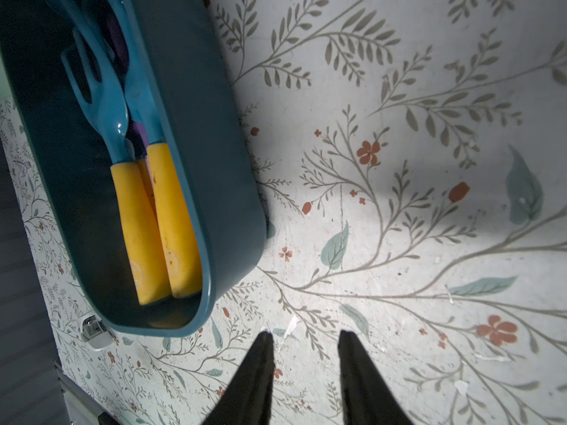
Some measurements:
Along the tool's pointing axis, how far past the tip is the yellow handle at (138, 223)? Approx. 0.100 m.
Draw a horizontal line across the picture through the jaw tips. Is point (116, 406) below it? Yes.
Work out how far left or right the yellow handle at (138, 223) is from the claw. Left by 0.136 m.
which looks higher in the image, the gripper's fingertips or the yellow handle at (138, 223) The yellow handle at (138, 223).
